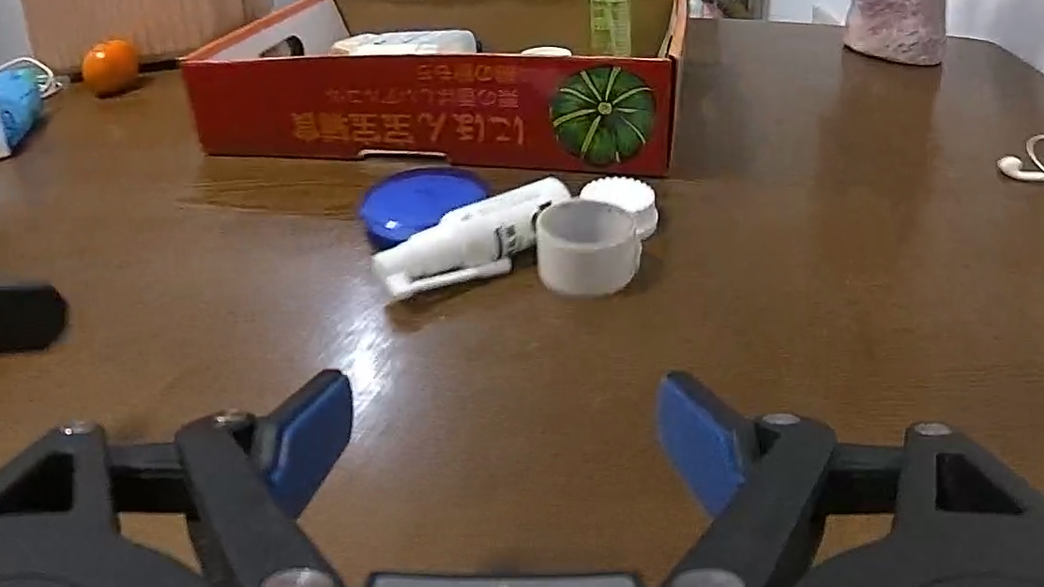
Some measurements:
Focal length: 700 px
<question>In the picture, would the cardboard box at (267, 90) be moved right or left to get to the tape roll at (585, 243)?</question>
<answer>Right</answer>
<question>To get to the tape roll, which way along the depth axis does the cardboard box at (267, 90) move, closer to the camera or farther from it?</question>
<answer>Closer</answer>
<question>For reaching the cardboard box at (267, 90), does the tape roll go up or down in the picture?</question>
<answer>Up</answer>
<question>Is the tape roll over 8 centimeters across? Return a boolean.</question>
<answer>False</answer>
